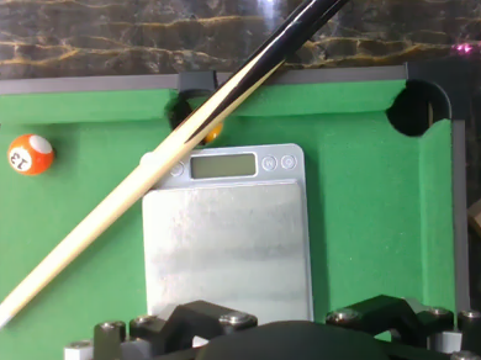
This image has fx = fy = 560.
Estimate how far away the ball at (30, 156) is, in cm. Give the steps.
Actual span ≈ 2.4 cm
Opposite edges: (30, 135), (30, 174)
Apparent span = 174 - 135 = 39 px
Distance = focal length * actual span / apparent span = 560 * 2.4 / 39 = 34.5 cm
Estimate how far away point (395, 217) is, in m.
0.37
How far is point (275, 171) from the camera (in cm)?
35.7
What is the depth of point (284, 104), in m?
0.35
